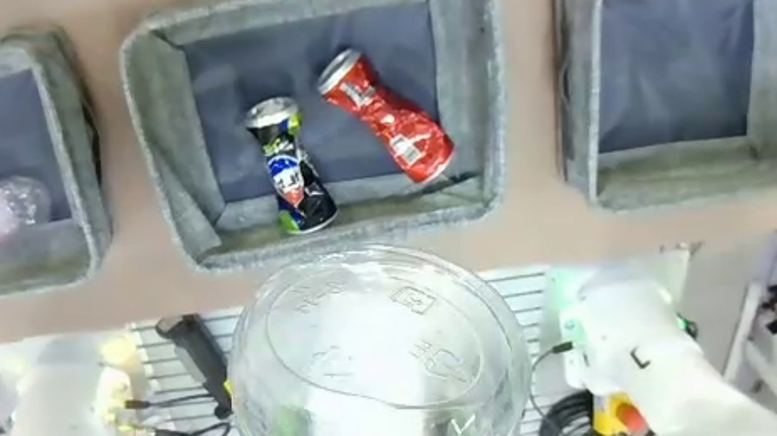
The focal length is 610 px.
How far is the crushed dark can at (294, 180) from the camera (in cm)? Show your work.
Actual size ≈ 11.9 cm
Edge pixels: (265, 102), (314, 230)
Size in the image = √((314 − 265)² + (230 − 102)²) = 137 px
Distance from the camera = focal length × actual size / size in the image = 610 × 11.9 / 137 = 53.0 cm
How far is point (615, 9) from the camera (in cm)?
47.8
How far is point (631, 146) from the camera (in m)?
0.56
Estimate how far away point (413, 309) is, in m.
0.11
